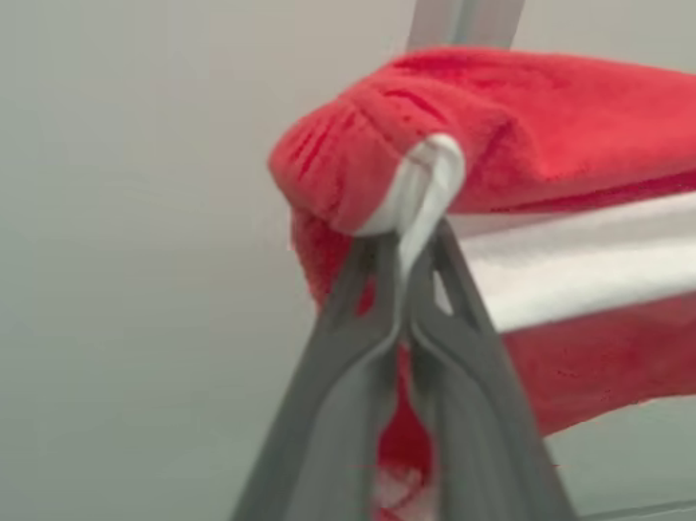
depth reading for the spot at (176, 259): 42 cm.
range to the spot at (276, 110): 38 cm.
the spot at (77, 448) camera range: 49 cm.
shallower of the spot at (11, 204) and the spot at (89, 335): The spot at (11, 204).
